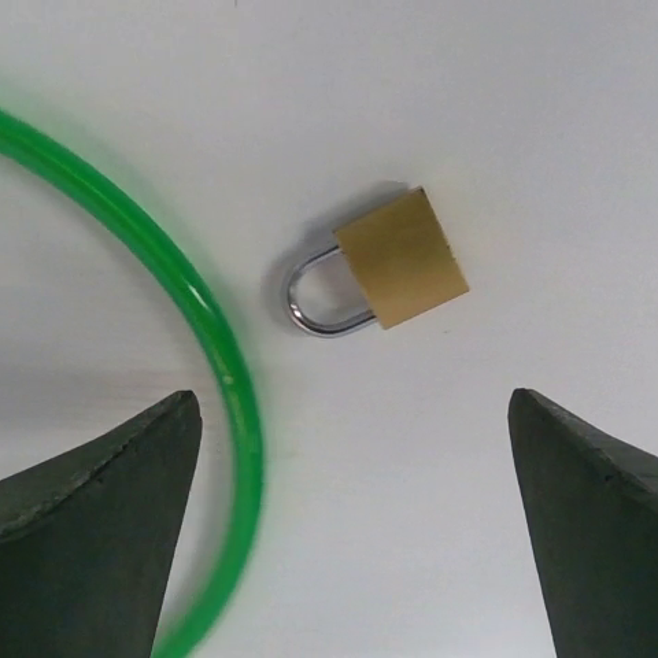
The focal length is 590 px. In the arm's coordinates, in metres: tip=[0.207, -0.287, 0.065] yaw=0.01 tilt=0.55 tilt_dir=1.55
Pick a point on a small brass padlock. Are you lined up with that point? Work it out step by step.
Small brass padlock: at (394, 247)
Going straight down, the gripper lands at: (352, 329)
Error right in the image: about 0.013 m
Error up in the image: about 0.031 m
Image right, in the arm's axes = (cos(yaw), sin(yaw)) = (cos(0.01), sin(0.01)) = (1.000, 0.010)
Image up, in the arm's axes = (-sin(yaw), cos(yaw)) = (-0.010, 1.000)
Move = error right * image right + error up * image up = 0.013 * (1.000, 0.010) + 0.031 * (-0.010, 1.000) = (0.013, 0.031) m
New position = tip + move = (0.207, -0.287) + (0.013, 0.031) = (0.220, -0.256) m
Distance to move = sqrt(0.013^2 + 0.031^2) = 0.034 m
Lined up (within 0.02 m)? 0.034 >= 0.02, so no
